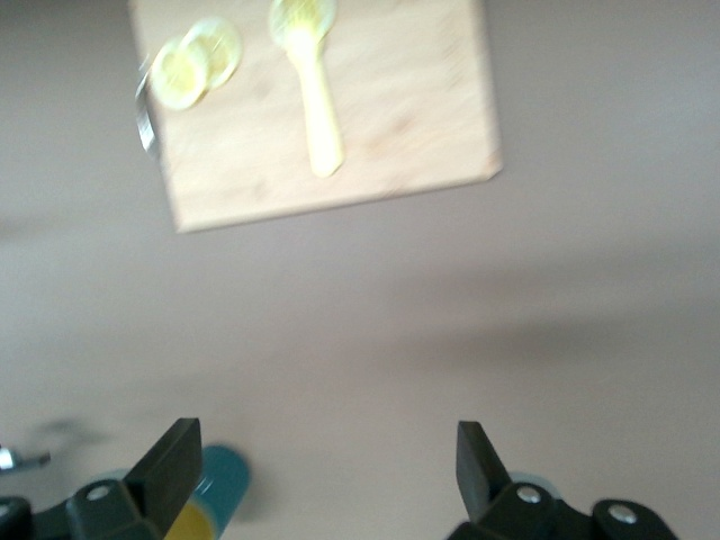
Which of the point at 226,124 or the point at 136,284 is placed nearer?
the point at 226,124

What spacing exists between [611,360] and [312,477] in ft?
1.145

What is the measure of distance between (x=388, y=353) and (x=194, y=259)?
237 mm

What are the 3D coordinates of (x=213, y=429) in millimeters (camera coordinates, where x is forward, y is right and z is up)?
(507, -175, -184)

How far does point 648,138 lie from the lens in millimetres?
404

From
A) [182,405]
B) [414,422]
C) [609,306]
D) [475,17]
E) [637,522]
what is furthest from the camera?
[182,405]

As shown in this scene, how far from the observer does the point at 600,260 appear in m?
0.425

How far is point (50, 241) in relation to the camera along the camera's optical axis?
0.497 meters

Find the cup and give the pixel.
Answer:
(216,495)

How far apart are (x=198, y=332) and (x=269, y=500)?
8.50 inches

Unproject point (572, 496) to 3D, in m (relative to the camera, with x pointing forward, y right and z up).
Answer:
(0.464, 0.225, -0.242)

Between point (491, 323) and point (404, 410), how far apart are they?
133 mm

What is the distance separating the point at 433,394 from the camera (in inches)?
18.38

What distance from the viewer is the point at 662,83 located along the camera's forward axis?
0.395 meters

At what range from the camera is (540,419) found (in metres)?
0.456

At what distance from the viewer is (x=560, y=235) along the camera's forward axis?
427 millimetres

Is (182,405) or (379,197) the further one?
(182,405)

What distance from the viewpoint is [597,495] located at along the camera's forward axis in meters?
0.460
